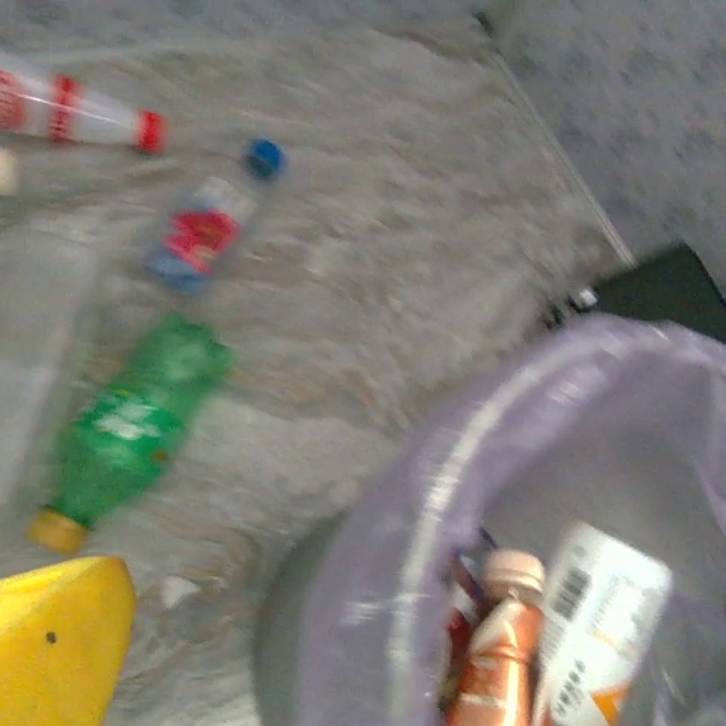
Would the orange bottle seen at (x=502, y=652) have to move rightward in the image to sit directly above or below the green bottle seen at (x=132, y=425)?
no
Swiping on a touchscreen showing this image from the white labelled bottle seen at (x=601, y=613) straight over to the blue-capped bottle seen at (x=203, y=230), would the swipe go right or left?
left
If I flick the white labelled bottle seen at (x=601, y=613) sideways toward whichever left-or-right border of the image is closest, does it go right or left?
right
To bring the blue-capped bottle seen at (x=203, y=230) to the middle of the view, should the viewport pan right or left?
left
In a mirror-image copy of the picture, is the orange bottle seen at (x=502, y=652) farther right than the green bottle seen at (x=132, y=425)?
no
